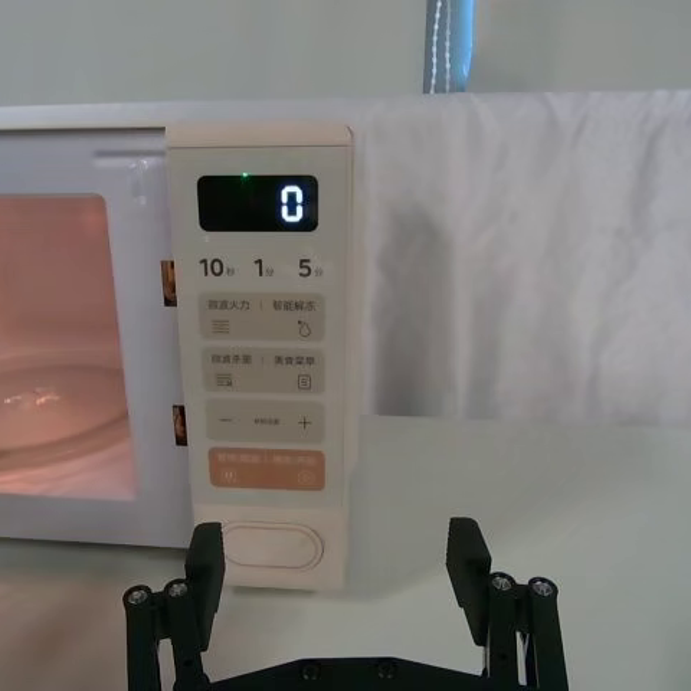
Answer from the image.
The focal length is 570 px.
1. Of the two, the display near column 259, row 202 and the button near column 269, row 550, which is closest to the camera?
the display
